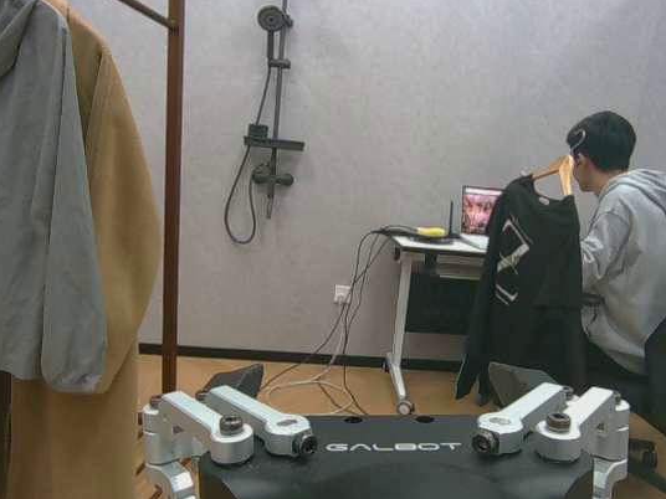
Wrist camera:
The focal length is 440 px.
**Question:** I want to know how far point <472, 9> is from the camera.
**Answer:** 2.04 m

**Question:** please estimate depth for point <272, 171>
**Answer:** 2.03 m

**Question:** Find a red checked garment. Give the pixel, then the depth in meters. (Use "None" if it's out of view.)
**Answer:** None

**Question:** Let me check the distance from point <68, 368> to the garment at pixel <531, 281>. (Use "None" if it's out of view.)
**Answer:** 1.09 m

